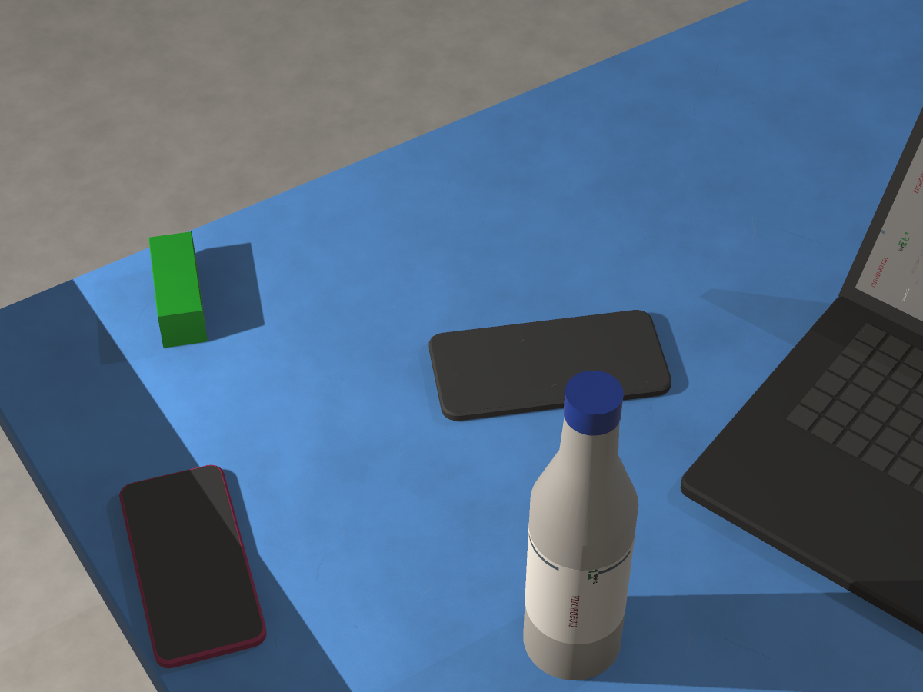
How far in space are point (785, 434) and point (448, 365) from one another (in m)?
0.234

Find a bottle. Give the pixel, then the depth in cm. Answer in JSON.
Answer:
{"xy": [581, 538], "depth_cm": 93.6}

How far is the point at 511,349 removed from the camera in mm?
1209

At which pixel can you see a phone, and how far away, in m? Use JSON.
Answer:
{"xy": [544, 363], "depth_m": 1.201}

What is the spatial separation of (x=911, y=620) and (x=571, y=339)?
0.306 m

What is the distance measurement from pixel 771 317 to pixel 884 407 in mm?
116

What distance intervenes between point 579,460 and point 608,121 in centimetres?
53.7

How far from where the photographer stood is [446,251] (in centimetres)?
128.6

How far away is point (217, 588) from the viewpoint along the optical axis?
1.074 m

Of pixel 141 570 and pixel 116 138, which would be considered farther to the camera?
pixel 116 138

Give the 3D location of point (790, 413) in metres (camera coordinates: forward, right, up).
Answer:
(1.166, 0.222, -0.045)

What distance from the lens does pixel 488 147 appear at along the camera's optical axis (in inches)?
53.75

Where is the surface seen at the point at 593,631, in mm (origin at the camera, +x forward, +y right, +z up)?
(1003, 76, -166)

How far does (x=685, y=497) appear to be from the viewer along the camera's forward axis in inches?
44.60

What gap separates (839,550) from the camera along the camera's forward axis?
3.576 ft

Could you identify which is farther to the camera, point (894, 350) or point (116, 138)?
point (116, 138)

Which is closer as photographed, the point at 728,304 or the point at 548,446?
the point at 548,446

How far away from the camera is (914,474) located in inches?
44.47

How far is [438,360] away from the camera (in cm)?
120.2
